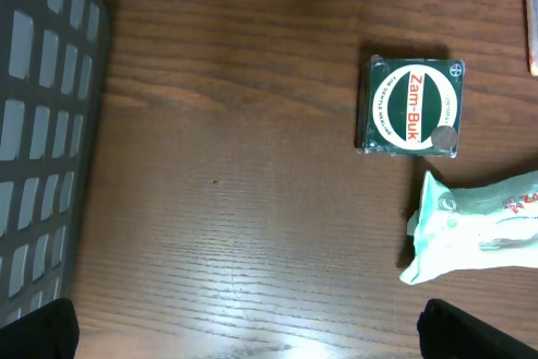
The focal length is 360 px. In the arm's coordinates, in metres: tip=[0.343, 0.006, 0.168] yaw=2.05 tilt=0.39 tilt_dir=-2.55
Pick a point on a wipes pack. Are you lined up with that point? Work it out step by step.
Wipes pack: pixel (499, 220)
Spot straight below the gripper: (253, 222)
Offset right in the picture ≈ 0.158 m
Offset up in the picture ≈ 0.011 m
Picture right, in the arm's axes = (cos(yaw), sin(yaw)) = (cos(2.05), sin(2.05)) = (-0.461, 0.887)
Picture up, in the arm's axes = (-sin(yaw), cos(yaw)) = (-0.887, -0.461)
Move = offset right × picture right + offset up × picture up = 0.158 × (-0.461, 0.887) + 0.011 × (-0.887, -0.461) = (-0.083, 0.135) m
New position = tip + move = (0.343, 0.006) + (-0.083, 0.135) = (0.260, 0.141) m
Distance to move = √((-0.083)² + 0.135²) = 0.158 m
Lined up (within 0.02 m)? 0.158 ≥ 0.02, so no
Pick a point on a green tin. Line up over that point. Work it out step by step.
Green tin: pixel (408, 106)
Spot straight below the gripper: (253, 222)
Offset right in the picture ≈ 0.102 m
Offset up in the picture ≈ 0.083 m
Picture right, in the arm's axes = (cos(yaw), sin(yaw)) = (cos(2.05), sin(2.05)) = (-0.461, 0.887)
Picture up, in the arm's axes = (-sin(yaw), cos(yaw)) = (-0.887, -0.461)
Move = offset right × picture right + offset up × picture up = 0.102 × (-0.461, 0.887) + 0.083 × (-0.887, -0.461) = (-0.121, 0.052) m
New position = tip + move = (0.343, 0.006) + (-0.121, 0.052) = (0.222, 0.058) m
Distance to move = √((-0.121)² + 0.052²) = 0.132 m
Lined up to begin with (within 0.02 m)? 0.132 ≥ 0.02, so no
